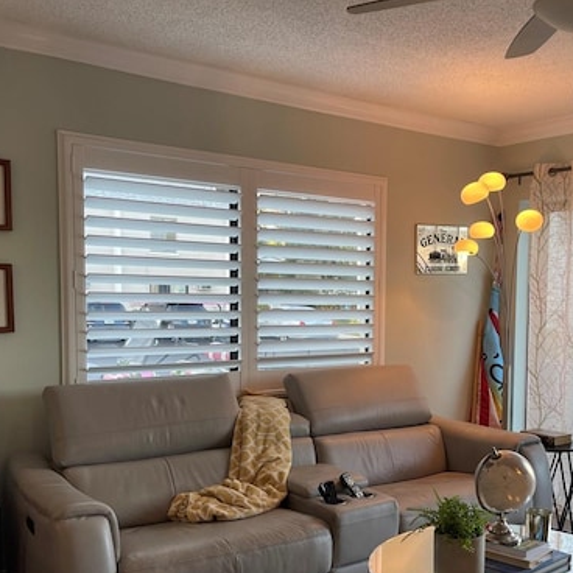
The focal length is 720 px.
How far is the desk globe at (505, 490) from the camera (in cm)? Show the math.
Endpoints: (505, 449), (505, 544)
Actual span ≈ 31.3 cm
Span in pixels = 544 - 449 = 95 px
Distance from the camera = focal length × actual span / span in pixels = 720 × 31.3 / 95 = 237.2 cm
